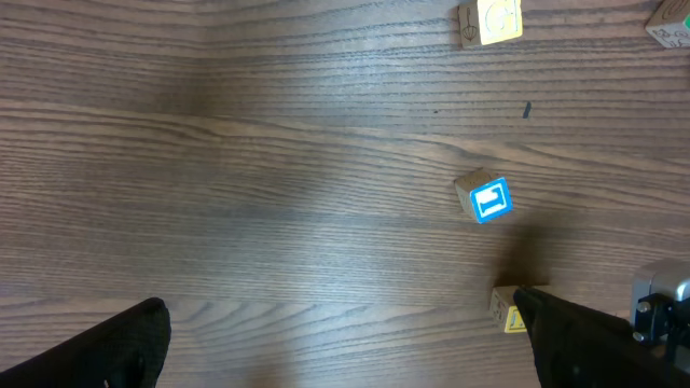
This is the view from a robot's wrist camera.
Turning the picture 90 degrees clockwise into portrait, which half would hold the blue-framed end cube at (490,197), the bottom or top? Return JSON.
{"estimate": "bottom"}
With pixel rows counted downward from the top edge, which has the smaller row number, the block at (490,17) or the blue-framed end cube at (490,197)? Return JSON.
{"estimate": "the block"}
If a spotlight crossed the photo starting at the left edge, would it light the block at (490,17) before or after lighting the centre? Return JSON.
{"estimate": "after"}
Pushing the block at (490,17) leftward: does that bring it nearer the image centre? Return JSON.
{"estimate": "yes"}
Would the blue-framed end cube at (490,197) have to move rightward in the picture to reach its centre? Return JSON.
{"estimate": "no"}
